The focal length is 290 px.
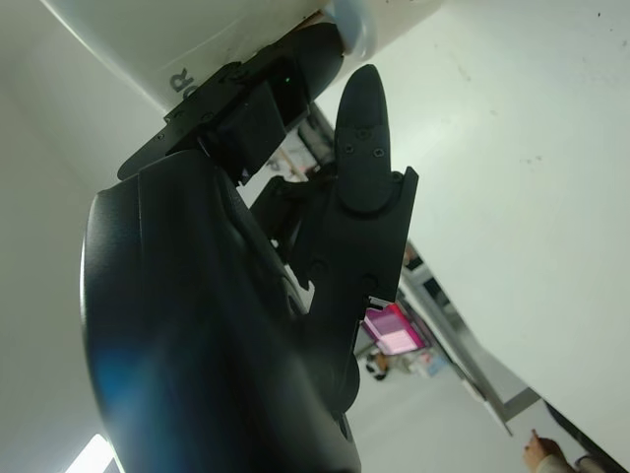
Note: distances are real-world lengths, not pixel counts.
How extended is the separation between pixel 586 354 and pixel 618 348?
0.207ft

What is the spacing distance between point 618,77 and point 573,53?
0.019 m

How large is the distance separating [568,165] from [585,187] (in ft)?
0.049

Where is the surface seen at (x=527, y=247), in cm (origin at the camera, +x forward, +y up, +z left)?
(23.4, -1.5, -17.7)

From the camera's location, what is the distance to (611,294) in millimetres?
186

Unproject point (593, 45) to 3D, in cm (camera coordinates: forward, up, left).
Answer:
(10.3, 6.7, -10.5)

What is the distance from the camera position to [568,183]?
0.156 meters

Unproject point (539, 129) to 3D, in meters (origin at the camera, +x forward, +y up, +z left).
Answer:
(0.148, 0.051, -0.119)

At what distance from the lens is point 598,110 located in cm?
11.8

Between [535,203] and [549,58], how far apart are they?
100 millimetres

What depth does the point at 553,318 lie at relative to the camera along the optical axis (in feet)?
0.911

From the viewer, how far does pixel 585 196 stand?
153 millimetres

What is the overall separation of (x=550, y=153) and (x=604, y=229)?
5.3 centimetres

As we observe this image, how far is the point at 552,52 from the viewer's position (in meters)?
0.117

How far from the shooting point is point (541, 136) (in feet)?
0.494

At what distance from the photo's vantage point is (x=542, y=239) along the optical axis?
209 millimetres

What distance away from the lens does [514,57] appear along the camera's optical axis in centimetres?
13.3

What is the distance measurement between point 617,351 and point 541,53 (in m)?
0.249
